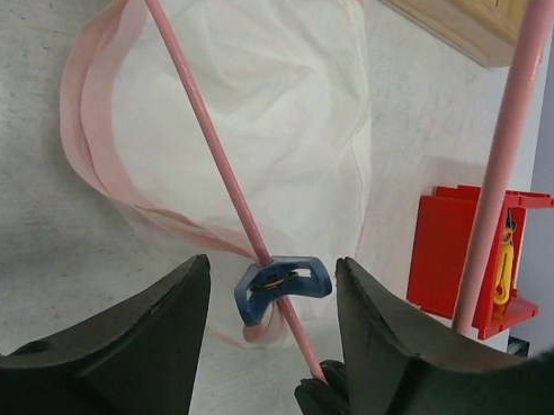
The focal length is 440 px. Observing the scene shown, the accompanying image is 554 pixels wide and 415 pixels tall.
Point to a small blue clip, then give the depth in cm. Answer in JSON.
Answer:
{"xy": [280, 282], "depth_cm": 14.7}

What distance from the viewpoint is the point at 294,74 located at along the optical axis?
0.276m

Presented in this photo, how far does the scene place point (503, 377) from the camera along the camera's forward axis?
39mm

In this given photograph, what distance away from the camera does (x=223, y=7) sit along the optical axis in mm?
235

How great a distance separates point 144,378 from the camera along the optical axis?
83 mm

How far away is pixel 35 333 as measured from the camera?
0.640ft

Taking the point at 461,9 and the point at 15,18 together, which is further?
the point at 461,9

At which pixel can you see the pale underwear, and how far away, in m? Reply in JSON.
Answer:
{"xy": [257, 86], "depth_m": 0.257}

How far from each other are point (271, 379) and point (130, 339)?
241mm

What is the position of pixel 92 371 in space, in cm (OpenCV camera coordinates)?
(-2.6, 2.3, 6.2)

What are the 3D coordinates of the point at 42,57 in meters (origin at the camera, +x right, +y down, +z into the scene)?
(-0.096, -0.061, 0.182)

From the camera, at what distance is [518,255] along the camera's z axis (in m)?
0.476

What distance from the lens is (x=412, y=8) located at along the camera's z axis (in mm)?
328

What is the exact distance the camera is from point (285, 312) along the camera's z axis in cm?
15.7

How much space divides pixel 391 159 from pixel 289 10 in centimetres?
15.0

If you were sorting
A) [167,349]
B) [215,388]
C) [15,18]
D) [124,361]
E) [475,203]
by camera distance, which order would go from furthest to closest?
[475,203]
[215,388]
[15,18]
[167,349]
[124,361]

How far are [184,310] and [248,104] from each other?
0.544 ft

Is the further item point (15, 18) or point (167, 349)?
point (15, 18)

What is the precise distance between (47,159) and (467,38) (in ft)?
1.125
